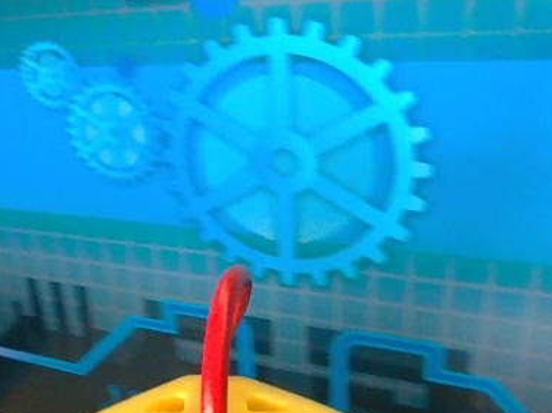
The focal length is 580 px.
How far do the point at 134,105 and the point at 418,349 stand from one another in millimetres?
411

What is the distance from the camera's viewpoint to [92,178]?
0.690 meters

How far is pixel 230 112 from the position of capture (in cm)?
60.4

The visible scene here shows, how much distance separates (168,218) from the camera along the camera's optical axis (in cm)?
68.0

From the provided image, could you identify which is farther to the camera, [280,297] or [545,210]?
[280,297]

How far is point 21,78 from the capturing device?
664 mm

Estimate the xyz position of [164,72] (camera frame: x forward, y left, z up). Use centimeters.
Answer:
(60.7, 12.0, 14.4)

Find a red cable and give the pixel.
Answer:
(223, 334)

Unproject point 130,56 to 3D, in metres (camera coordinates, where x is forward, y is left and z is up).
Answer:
(0.612, 0.159, 0.164)

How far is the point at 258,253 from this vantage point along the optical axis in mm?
660

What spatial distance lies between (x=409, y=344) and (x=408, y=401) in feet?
0.250

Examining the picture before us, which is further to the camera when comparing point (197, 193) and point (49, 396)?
point (49, 396)

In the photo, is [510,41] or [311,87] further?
[311,87]

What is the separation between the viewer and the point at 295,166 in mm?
607

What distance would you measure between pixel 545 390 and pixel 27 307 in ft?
2.187

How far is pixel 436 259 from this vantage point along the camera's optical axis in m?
0.600

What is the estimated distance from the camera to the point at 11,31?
2.111 ft

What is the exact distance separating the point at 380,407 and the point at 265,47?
42.8 centimetres
